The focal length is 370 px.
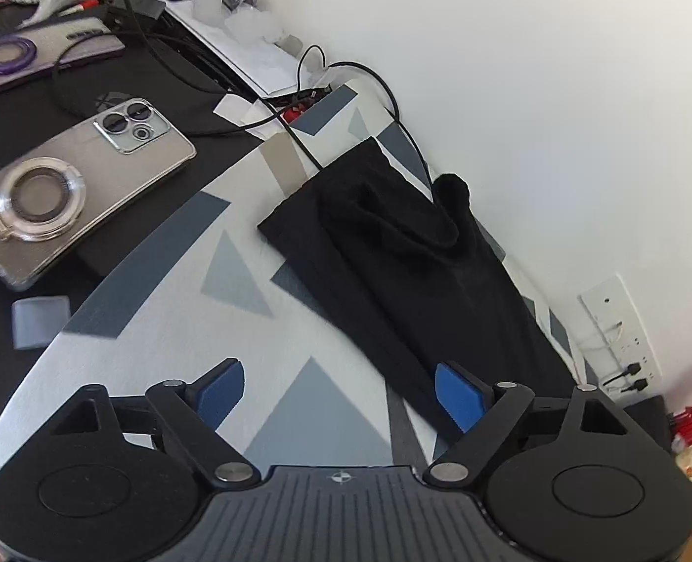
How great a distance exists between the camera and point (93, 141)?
0.194 meters

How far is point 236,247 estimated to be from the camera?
0.249 meters

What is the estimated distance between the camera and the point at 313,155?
1.192ft

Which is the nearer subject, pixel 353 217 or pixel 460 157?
pixel 353 217

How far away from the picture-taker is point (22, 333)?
0.473 feet

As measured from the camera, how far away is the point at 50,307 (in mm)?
162

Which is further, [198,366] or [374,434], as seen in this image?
[374,434]

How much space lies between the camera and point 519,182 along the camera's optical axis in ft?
1.721

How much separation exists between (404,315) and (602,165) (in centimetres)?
44.8

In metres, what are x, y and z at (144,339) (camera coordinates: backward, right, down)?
(-0.181, -0.111, 0.032)

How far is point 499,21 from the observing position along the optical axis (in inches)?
14.98

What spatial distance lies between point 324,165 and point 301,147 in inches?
1.20

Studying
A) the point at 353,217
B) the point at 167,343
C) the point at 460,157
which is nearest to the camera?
the point at 167,343

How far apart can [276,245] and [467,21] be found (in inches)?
16.23

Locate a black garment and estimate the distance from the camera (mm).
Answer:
[418,273], 319 mm

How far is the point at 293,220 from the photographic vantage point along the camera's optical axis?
0.277m

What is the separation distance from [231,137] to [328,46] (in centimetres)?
28.4

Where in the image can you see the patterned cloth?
(181,328)

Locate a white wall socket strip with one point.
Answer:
(621, 333)

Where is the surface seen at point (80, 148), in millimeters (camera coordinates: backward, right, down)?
(-186, -174, -87)
